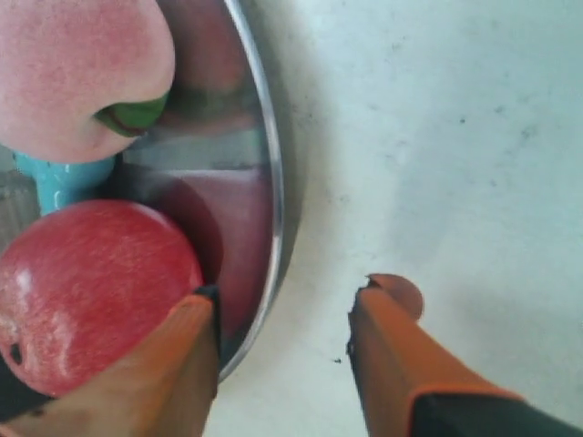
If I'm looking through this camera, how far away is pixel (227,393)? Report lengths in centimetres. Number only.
23
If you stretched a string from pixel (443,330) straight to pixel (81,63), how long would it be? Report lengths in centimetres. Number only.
14
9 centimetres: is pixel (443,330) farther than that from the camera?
Yes.
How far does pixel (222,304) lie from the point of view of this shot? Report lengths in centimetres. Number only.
19
